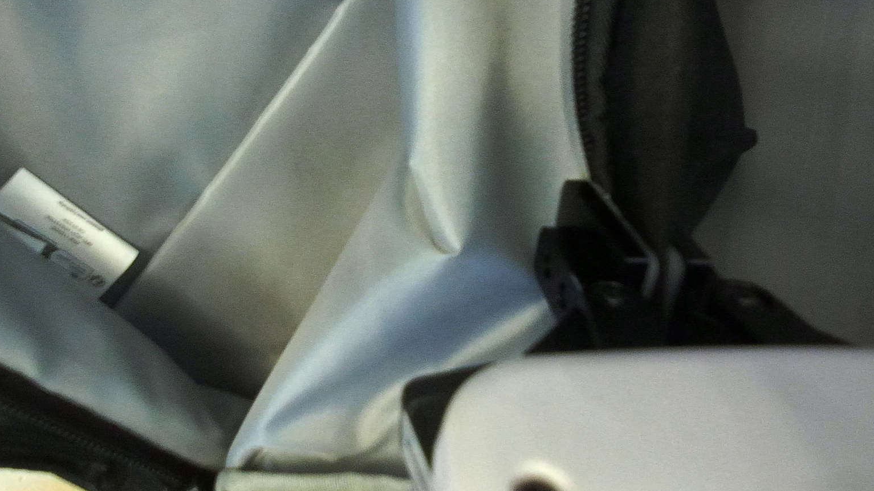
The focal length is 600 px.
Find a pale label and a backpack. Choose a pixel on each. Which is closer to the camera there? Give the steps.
Pale label: pixel (64, 234), depth ≈ 21.8 cm
Backpack: pixel (504, 70), depth ≈ 14.9 cm
Comparison: 14.9 < 21.8
Closer to the camera: backpack
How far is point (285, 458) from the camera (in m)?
0.15
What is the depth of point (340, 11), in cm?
22.8
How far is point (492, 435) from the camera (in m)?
0.08
